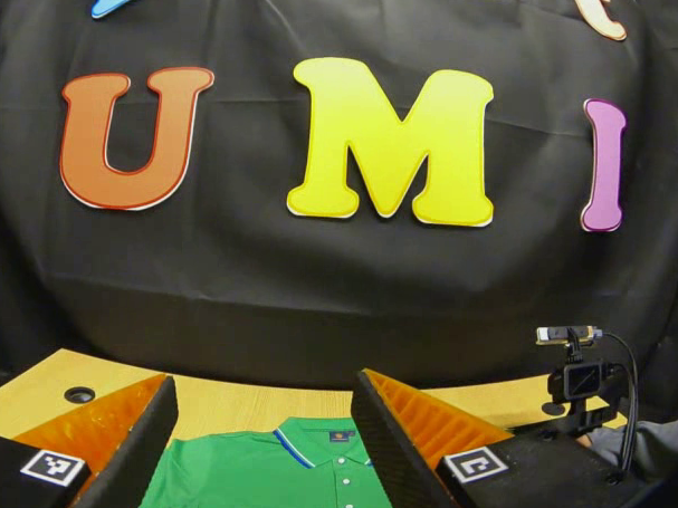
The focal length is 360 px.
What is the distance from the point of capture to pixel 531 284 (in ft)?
1.90

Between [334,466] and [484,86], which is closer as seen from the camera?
[334,466]

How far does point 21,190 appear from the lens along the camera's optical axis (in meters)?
0.46

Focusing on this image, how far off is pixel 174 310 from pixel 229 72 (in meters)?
0.48

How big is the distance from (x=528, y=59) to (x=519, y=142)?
0.714ft

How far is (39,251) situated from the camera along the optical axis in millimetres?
493

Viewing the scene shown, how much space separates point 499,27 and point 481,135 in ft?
1.02

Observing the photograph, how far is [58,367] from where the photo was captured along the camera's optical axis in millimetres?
457

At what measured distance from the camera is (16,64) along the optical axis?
0.41 meters

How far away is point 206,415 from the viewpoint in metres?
0.46

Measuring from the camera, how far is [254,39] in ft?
1.73

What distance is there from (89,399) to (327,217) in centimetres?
50.2

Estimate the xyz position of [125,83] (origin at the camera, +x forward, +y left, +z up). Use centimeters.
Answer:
(50.9, 38.6, 36.8)

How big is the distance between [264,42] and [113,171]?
1.253 ft

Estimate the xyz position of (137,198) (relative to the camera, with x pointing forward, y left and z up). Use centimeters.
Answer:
(51.9, 33.2, 10.4)

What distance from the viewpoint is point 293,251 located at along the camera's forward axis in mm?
545

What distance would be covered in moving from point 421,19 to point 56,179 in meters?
0.80

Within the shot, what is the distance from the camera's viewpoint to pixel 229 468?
1.154 ft

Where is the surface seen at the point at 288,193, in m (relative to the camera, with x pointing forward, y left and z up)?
(0.540, 0.076, 0.106)

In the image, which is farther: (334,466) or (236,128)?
(236,128)
